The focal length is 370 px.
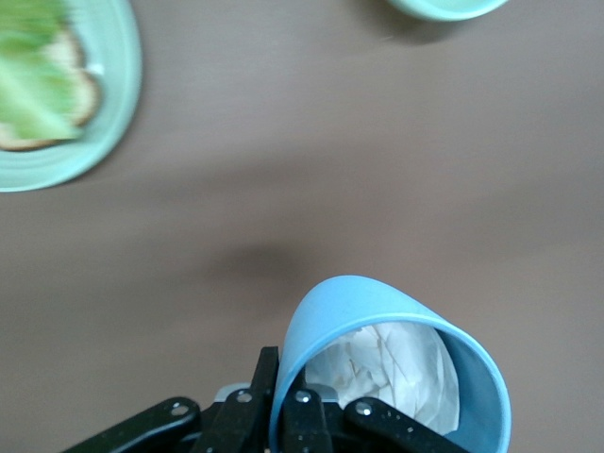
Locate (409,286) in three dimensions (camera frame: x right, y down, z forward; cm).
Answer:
(10.8, 5.8, 37.9)

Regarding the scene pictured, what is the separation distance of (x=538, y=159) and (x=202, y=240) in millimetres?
337

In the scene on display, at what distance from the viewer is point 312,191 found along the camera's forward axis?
1.085 feet

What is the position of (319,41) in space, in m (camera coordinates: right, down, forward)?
(0.012, -0.153, 0.295)

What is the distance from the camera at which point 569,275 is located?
41.4 centimetres

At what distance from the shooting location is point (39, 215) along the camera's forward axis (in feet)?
0.969

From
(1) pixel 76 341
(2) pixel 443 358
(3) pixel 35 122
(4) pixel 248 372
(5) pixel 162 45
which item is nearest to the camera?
(2) pixel 443 358

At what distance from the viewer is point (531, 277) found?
40.5 cm

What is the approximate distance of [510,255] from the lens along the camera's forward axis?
1.282 feet

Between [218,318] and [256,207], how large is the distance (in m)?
0.115

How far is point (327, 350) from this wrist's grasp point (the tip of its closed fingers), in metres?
0.022

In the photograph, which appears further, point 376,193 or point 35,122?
point 376,193

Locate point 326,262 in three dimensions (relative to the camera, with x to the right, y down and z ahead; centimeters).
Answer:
(2.0, 3.1, 35.4)

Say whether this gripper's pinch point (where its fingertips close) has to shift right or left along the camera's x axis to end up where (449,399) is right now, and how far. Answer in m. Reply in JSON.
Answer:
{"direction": "right", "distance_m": 0.072}

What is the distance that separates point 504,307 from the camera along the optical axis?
411mm

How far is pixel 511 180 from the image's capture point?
0.365 metres

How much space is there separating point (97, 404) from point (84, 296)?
0.116m

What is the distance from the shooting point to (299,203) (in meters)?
0.332

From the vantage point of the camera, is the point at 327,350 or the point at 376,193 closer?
the point at 327,350

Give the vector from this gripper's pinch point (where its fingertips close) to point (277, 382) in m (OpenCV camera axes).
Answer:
(0.001, -0.010, -0.040)

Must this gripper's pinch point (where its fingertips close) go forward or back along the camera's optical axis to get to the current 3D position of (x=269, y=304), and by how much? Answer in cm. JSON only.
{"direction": "forward", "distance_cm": 19.2}

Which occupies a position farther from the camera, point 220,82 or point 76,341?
point 76,341

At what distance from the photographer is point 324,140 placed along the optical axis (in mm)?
319

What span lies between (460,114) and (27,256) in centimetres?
39.7

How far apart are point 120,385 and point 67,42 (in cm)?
29.9

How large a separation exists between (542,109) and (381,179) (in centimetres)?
17.1

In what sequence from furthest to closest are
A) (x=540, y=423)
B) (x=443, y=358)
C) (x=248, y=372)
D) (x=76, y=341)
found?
(x=540, y=423), (x=248, y=372), (x=76, y=341), (x=443, y=358)
